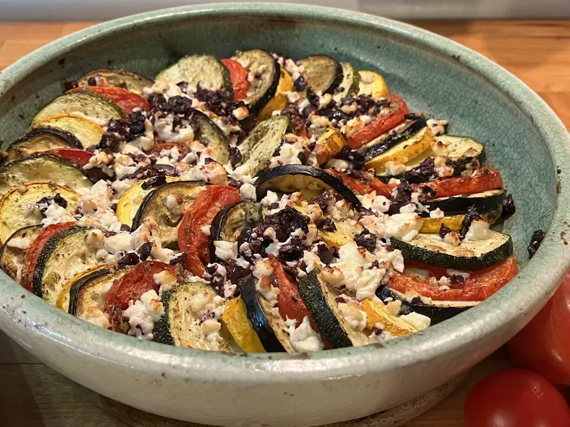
The camera is separated from the baked vegetable gratin by 34 centimetres.
The overall length of the tomato slice at (449, 185) works out to 8 centimetres.
The physical length of the zucchini slice at (457, 253) comes to roughly 6 centimetres.
